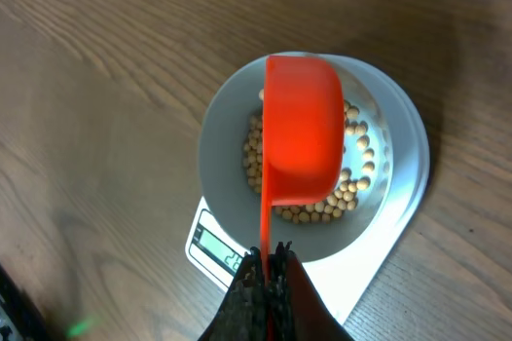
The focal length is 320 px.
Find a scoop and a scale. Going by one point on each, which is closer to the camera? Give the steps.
Scoop: at (304, 97), depth ≈ 11.1 cm
Scale: at (340, 273), depth ≈ 22.6 cm
Depths: 11.1 < 22.6
Closer to the camera: scoop
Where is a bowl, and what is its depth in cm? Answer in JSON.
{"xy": [320, 239], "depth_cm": 19.3}
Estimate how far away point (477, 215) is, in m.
0.205
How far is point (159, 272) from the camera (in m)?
0.346
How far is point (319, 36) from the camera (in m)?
0.251
